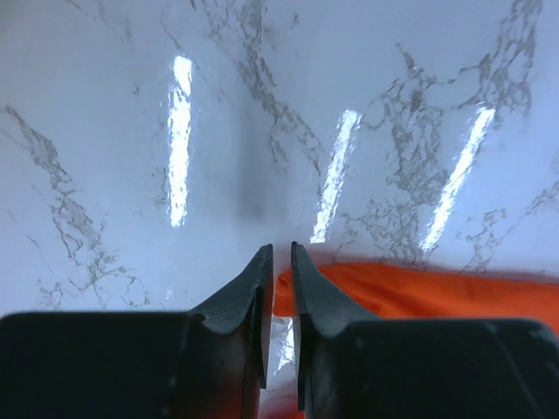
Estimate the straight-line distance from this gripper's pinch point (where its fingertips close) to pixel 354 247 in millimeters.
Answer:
46

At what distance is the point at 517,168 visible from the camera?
0.529 ft

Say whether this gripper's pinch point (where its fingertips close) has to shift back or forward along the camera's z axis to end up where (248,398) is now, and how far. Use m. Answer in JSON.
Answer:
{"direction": "back", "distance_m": 0.076}

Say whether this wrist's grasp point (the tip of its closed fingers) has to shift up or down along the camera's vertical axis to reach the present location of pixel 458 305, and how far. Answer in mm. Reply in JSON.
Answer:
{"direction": "down", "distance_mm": 32}

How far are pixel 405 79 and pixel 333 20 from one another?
0.038m

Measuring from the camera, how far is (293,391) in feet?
0.767

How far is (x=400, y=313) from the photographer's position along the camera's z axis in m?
0.181

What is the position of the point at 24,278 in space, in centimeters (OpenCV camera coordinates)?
(-13.0, 3.4, 16.9)

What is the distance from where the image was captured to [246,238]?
0.168m

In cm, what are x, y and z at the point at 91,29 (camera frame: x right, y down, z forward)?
(-6.9, -6.5, 12.0)

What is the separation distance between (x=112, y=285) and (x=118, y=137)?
8.1 cm

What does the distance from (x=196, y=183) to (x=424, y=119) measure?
0.103 metres

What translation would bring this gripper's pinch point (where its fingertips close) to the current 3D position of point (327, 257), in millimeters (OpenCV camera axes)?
(24, 6, 29)

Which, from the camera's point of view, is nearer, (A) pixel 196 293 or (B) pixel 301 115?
(B) pixel 301 115

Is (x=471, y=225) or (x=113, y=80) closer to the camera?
(x=113, y=80)

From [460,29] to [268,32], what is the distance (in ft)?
0.241

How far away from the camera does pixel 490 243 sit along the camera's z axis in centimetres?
18.2

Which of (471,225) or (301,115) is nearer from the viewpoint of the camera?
(301,115)

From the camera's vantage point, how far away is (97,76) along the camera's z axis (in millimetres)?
128

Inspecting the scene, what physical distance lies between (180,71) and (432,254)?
0.151 meters

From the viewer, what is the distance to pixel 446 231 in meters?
0.176

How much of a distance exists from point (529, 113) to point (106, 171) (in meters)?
0.186

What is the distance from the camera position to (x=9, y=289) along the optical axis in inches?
6.77

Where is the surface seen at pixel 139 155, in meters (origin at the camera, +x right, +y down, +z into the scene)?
(-0.061, -0.023, 0.144)

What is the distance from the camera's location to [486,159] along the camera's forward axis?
15.8 centimetres

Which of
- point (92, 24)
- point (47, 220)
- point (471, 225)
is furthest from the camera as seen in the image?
point (471, 225)

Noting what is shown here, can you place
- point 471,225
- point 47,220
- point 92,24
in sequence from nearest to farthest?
point 92,24, point 47,220, point 471,225
